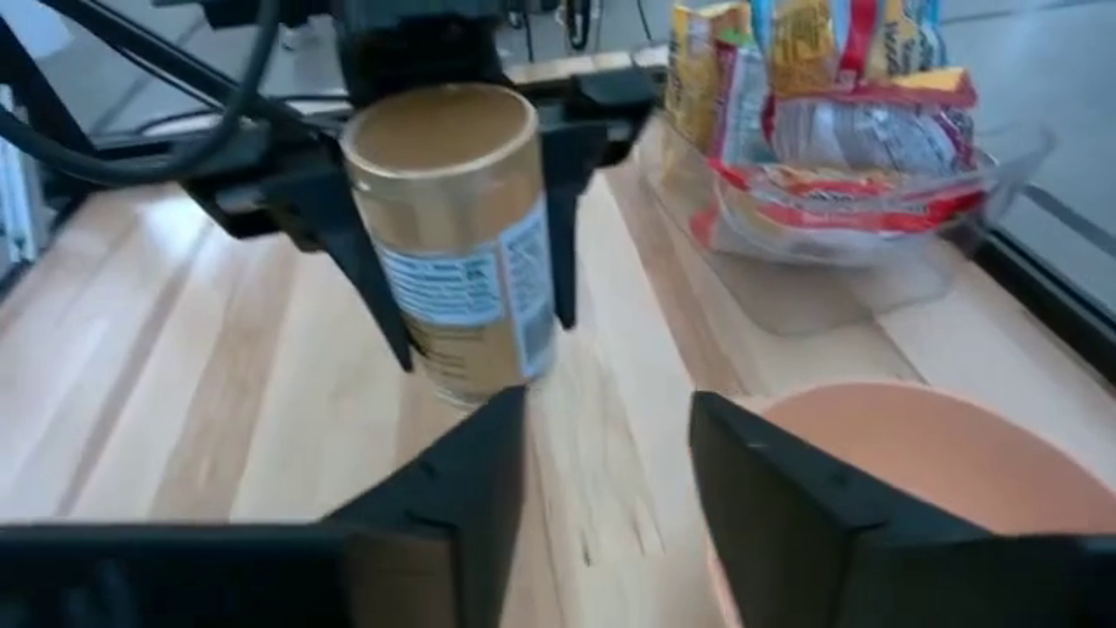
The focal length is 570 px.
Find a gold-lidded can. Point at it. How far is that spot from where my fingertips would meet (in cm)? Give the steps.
Where the fingertips would meet: pixel (614, 414), depth: about 10.9 cm
Gold-lidded can: pixel (443, 157), depth: about 16.2 cm
Ahead = object depth - fingertip depth = 16.2 - 10.9 = 5.3 cm
Right of the fingertips: about -4.3 cm
Down from the fingertips: about -6.4 cm
Total distance = sqrt(ahead^2 + right^2 + down^2) = sqrt(5.3^2 + (-4.3)^2 + (-6.4)^2) = 9.4 cm
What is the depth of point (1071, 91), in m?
2.407
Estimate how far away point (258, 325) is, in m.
0.407
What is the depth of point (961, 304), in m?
0.371
